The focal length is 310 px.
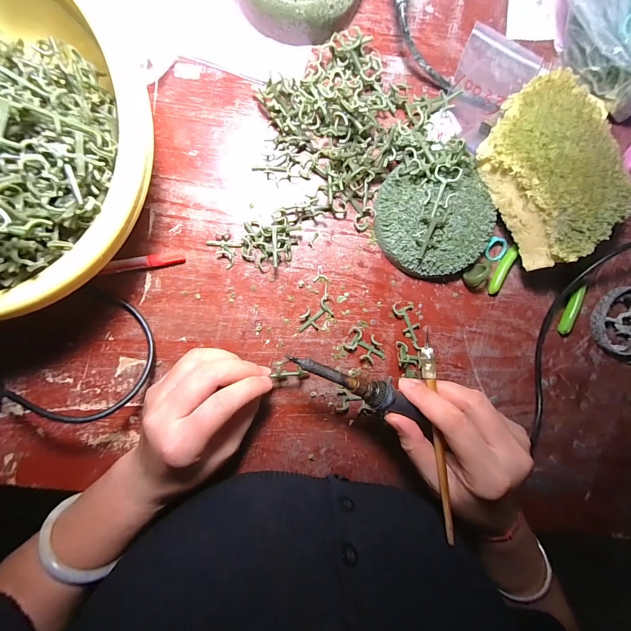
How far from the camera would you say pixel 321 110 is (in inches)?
10.00

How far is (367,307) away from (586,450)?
292 mm

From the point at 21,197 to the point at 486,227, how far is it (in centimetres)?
32.8

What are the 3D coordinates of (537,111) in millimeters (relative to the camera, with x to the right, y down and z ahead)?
(174, -160, 246)

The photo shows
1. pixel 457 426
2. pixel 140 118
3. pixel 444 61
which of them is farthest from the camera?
pixel 444 61

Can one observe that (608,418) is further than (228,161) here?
Yes

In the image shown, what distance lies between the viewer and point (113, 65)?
0.178 metres

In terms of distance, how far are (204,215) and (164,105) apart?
0.090 metres

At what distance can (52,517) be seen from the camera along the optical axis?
251 mm

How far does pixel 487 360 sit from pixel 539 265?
10.2 cm

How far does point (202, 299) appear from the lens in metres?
0.275

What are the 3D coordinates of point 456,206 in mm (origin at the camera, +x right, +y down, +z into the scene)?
(120, -92, 267)

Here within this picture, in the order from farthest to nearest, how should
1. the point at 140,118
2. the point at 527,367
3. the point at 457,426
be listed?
the point at 527,367, the point at 457,426, the point at 140,118

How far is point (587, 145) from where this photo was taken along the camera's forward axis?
0.802 feet

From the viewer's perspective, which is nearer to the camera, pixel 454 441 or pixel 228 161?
pixel 454 441

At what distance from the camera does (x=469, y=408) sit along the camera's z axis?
0.224m

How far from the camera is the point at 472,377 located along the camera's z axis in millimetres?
313

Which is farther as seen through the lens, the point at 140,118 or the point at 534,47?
the point at 534,47

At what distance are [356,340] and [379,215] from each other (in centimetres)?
11.2

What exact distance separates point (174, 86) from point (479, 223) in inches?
10.99

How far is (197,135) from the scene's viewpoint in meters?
0.261

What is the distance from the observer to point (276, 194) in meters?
0.274

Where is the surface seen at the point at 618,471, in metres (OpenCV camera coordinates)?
(0.339, 0.174, 0.351)
